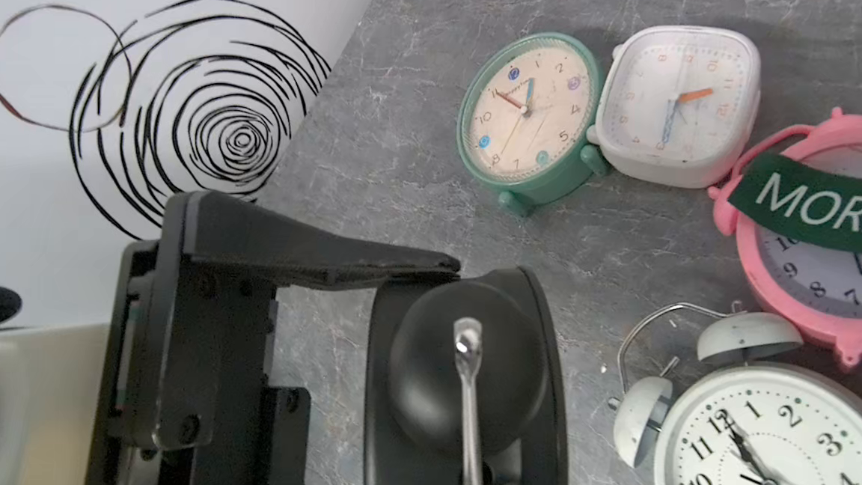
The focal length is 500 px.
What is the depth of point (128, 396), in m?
0.141
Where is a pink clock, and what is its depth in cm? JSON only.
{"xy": [856, 271], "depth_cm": 25.5}
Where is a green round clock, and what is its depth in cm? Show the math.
Pixel: (532, 116)
Endpoints: (528, 36), (531, 210)
Apparent size = sqrt((531 - 528)**2 + (210 - 36)**2) = 174 px
Actual size ~ 13.3 cm
Depth = focal length * actual size / apparent size = 500 * 13.3 / 174 = 38.2 cm
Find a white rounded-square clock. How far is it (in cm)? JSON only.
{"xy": [680, 105], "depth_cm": 31.9}
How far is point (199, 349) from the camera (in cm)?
14.8
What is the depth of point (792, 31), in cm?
33.0
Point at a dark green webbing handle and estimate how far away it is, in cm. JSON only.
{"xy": [842, 209], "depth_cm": 24.4}
